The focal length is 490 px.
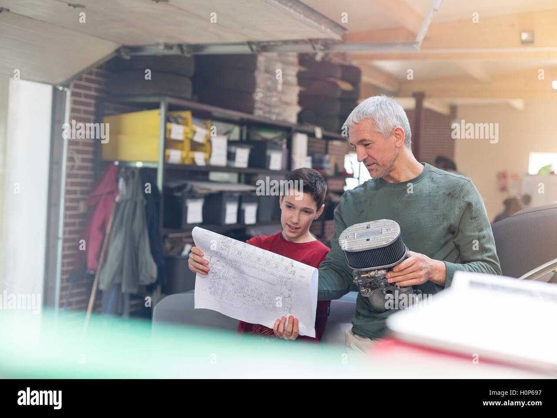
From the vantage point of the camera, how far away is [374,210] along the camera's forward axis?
181 centimetres

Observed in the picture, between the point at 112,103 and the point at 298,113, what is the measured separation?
2487 mm

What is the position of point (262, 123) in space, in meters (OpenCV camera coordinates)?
(-0.18, -0.92, 5.27)

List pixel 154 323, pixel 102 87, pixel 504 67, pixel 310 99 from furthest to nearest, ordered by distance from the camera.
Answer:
pixel 504 67, pixel 310 99, pixel 102 87, pixel 154 323

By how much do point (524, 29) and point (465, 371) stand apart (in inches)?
236

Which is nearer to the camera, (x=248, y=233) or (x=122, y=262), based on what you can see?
(x=122, y=262)

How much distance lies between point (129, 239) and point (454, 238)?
8.66 feet

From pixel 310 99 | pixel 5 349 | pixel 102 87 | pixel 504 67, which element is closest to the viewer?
pixel 5 349

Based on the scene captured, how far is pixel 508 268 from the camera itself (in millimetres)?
1967

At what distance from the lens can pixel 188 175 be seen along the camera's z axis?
188 inches

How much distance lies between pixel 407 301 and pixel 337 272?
0.35m

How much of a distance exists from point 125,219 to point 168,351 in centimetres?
166

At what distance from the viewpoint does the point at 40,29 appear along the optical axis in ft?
9.05

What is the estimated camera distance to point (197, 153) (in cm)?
418

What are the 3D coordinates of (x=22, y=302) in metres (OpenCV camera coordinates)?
(-1.85, 0.68, 3.51)

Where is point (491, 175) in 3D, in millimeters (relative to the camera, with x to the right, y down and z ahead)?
(5702, -907, 13011)

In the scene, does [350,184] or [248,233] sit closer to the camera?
[248,233]

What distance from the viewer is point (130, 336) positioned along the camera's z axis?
12.9 feet

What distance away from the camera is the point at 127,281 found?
3.66m

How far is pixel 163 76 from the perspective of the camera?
3.84m

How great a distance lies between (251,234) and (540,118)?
35.2 ft

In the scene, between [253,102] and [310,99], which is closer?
[253,102]

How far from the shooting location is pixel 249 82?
4.76 m
